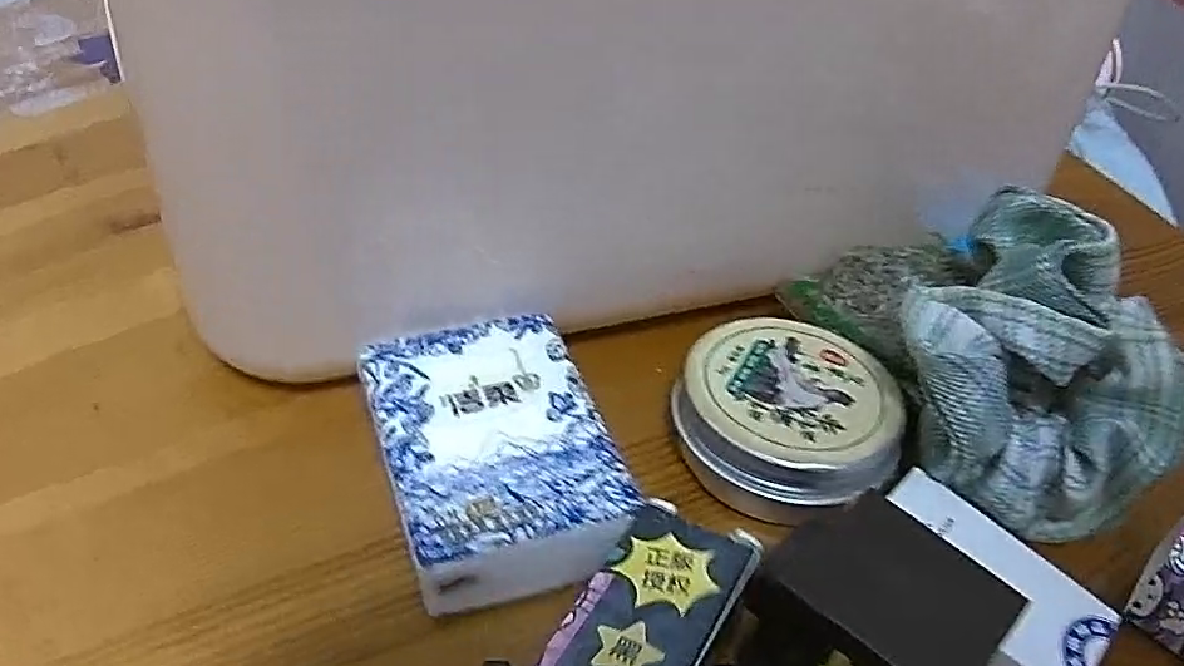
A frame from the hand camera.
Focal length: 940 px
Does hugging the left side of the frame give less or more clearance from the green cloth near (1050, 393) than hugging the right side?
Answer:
more
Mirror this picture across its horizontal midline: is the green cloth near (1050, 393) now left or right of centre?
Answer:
right
